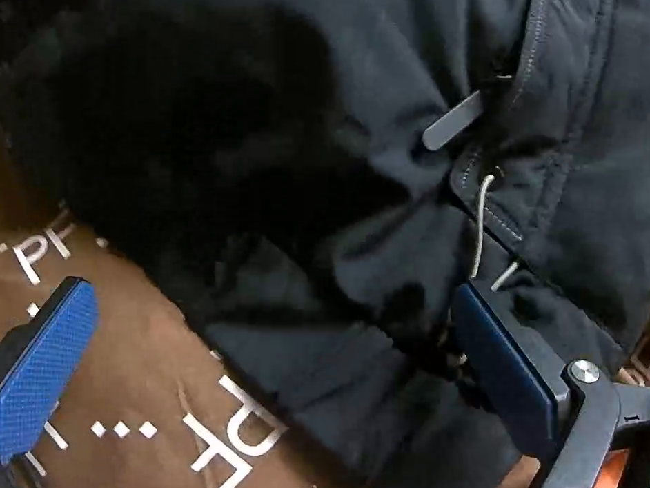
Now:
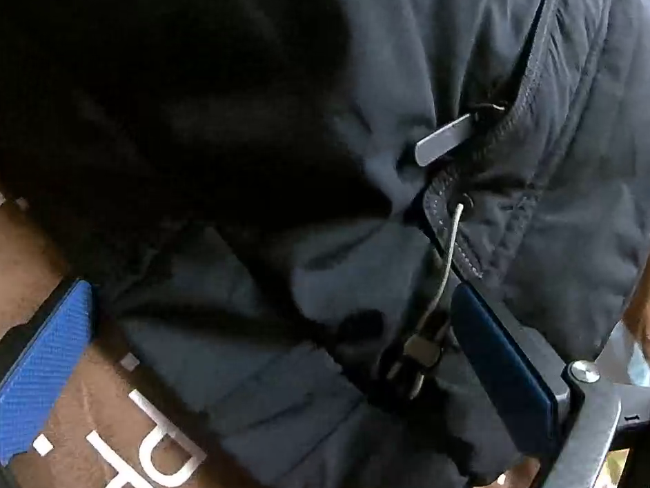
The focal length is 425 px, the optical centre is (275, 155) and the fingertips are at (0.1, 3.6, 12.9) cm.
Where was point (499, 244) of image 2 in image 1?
[537, 204]
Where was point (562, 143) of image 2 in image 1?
[588, 91]
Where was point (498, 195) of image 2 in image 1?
[529, 158]
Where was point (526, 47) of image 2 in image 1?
[526, 10]
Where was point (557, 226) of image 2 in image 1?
[596, 175]
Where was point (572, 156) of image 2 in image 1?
[601, 100]
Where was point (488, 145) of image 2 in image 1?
[502, 115]
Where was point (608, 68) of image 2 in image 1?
[626, 0]
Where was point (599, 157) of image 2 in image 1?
[631, 93]
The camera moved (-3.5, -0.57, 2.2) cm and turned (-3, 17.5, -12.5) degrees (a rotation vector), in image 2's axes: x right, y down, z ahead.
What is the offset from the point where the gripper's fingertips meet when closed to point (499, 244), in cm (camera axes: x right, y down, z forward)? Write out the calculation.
Match in image 1: (537, 204)
Lens distortion: large, but it has little effect on this depth
Corrected for the turn = (537, 204) rotated by (3, -17.5, 12.5) degrees = (370, 213)
Parallax in x = 370 − 499 = -129 px
Pixels from centre = 370 − 275 = 95 px
Depth = (focal length × move right − pixels from centre × move ahead) ÷ parallax = (425 × (-3.5) − 95 × 2.2) ÷ (-129) = (-1487.5 − 209) ÷ (-129) = -1696.5 ÷ (-129) = 13.2 cm
Right of the camera ≈ 7.9 cm
Down from the camera ≈ 3.1 cm
Offset = (right, down, depth) − fingertips = (7.9, 3.1, 13.2) − (0.1, 3.6, 12.9) = (7.8, -0.5, 0.3) cm
Between the fingers? no
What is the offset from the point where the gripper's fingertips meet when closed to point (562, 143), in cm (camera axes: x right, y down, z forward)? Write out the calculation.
Match in image 1: (588, 91)
Lens distortion: large, but it has little effect on this depth
Corrected for the turn = (588, 91) rotated by (3, -17.5, 12.5) degrees = (429, 126)
Parallax in x = 429 − 562 = -133 px
Pixels from centre = 429 − 275 = 154 px
Depth = (focal length × move right − pixels from centre × move ahead) ÷ parallax = (425 × (-3.5) − 154 × 2.2) ÷ (-133) = (-1487.5 − 338.8) ÷ (-133) = -1826.3 ÷ (-133) = 13.7 cm
Right of the camera ≈ 11.1 cm
Down from the camera ≈ -0.5 cm
Offset = (right, down, depth) − fingertips = (11.1, -0.5, 13.7) − (0.1, 3.6, 12.9) = (11.0, -4.1, 0.8) cm
Between the fingers? no
